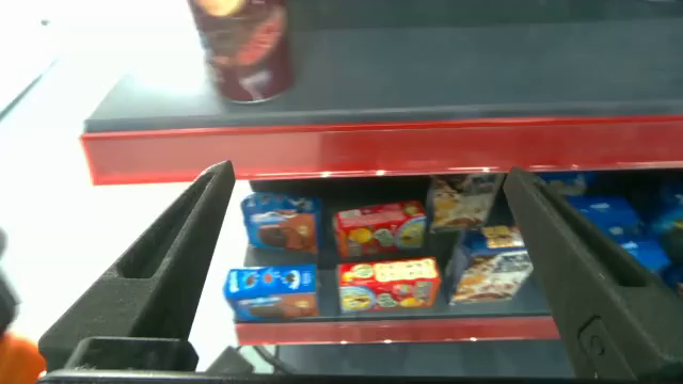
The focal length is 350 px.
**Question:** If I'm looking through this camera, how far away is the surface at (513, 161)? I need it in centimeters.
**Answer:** 25.2 centimeters

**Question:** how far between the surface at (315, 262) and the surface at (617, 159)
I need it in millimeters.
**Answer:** 466 millimeters

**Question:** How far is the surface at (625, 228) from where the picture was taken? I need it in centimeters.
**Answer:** 50.4 centimeters

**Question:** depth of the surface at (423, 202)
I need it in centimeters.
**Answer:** 62.9 centimeters

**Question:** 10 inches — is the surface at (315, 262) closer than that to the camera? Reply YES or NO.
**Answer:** NO

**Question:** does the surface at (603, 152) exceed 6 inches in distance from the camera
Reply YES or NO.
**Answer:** YES

